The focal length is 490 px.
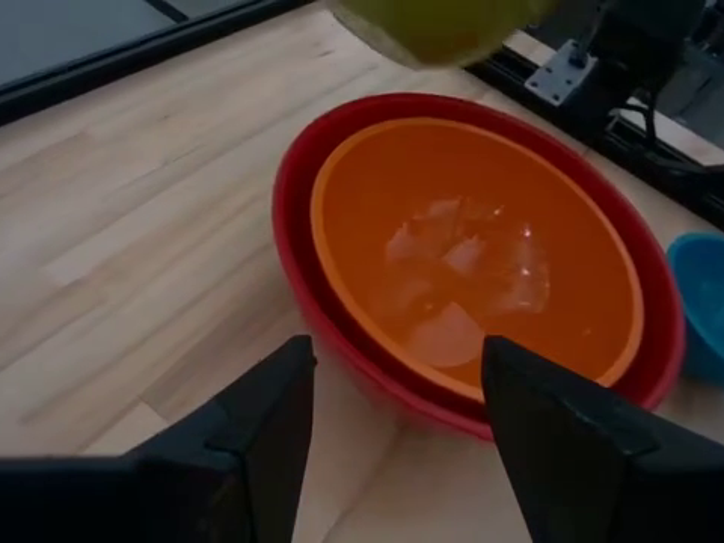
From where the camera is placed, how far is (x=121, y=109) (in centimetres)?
43.5

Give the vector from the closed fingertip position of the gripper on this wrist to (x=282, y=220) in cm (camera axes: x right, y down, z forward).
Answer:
(-5.3, -4.7, 15.4)

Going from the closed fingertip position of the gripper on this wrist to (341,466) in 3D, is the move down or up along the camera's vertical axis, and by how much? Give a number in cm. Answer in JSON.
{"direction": "down", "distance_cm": 10.2}

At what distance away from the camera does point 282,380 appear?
3.18 inches

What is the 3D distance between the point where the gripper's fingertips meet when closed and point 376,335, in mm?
127

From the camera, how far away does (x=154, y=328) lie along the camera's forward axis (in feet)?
1.064

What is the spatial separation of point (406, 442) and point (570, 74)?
534 mm

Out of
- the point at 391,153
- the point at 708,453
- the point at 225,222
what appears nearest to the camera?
the point at 708,453

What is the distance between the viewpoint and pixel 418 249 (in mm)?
371

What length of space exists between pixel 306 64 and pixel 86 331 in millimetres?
378

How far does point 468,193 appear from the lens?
367mm

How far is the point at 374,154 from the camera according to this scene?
33.6 cm

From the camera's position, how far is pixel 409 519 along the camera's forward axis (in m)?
0.295

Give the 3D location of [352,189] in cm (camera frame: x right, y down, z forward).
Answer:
(-0.7, -5.5, 33.1)

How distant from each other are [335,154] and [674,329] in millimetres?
229

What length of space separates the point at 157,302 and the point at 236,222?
0.304 ft

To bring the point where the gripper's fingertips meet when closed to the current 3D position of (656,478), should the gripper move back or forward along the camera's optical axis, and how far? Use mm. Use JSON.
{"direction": "back", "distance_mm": 56}

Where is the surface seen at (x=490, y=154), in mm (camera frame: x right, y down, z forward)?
(94, -85, 357)

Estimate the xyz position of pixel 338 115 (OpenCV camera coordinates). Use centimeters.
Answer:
(-1.6, -10.3, 32.5)

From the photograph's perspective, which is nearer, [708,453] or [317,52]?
[708,453]

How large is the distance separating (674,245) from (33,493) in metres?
0.489

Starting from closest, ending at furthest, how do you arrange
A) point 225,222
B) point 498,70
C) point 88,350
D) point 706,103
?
point 88,350, point 225,222, point 498,70, point 706,103

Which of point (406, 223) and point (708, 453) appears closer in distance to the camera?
point (708, 453)

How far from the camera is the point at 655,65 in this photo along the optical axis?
0.501 metres

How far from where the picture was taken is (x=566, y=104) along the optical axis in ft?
1.924

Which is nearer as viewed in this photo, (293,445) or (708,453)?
(708,453)

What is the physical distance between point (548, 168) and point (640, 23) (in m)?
0.267
